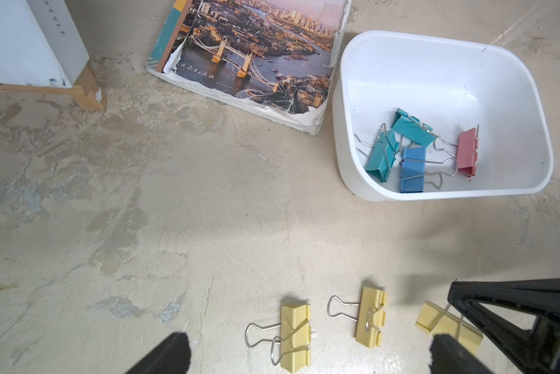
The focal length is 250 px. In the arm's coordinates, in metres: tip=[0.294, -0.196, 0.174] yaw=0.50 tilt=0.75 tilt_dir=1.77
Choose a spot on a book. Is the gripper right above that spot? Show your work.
Book: at (249, 40)
Spot straight below the gripper: (268, 299)
Gap right in the image ≈ -0.030 m
Gap up in the image ≈ 0.247 m
Image right, in the arm's axes = (cos(yaw), sin(yaw)) = (cos(0.50), sin(0.50)) = (0.878, 0.479)
Image up, in the arm's axes = (-sin(yaw), cos(yaw)) = (-0.479, 0.878)
Move = gap right · image right + gap up · image up = -0.030 · (0.878, 0.479) + 0.247 · (-0.479, 0.878) = (-0.145, 0.202) m
New position = tip + move = (0.294, -0.196) + (-0.145, 0.202) = (0.149, 0.006) m
Length of the move = √((-0.145)² + 0.202²) = 0.249 m
Lined up (within 0.02 m)? 0.249 ≥ 0.02, so no
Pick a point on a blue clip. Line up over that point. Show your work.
Blue clip: at (408, 125)
Spot straight below the gripper: (268, 299)
Gap right in the image ≈ 0.154 m
Gap up in the image ≈ 0.178 m
Image right, in the arm's axes = (cos(yaw), sin(yaw)) = (cos(0.50), sin(0.50)) = (0.878, 0.479)
Image up, in the arm's axes = (-sin(yaw), cos(yaw)) = (-0.479, 0.878)
Move = gap right · image right + gap up · image up = 0.154 · (0.878, 0.479) + 0.178 · (-0.479, 0.878) = (0.050, 0.230) m
New position = tip + move = (0.294, -0.196) + (0.050, 0.230) = (0.344, 0.034) m
Length of the move = √(0.050² + 0.230²) = 0.235 m
Lined up already (within 0.02 m)? 0.235 ≥ 0.02, so no
